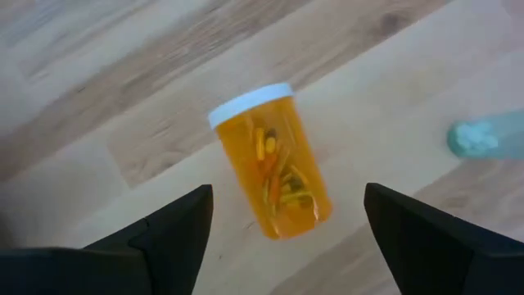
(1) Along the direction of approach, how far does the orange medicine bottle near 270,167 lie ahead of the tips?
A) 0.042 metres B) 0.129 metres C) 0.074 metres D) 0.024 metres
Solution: D)
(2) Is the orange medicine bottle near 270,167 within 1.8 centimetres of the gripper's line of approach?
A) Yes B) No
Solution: A)
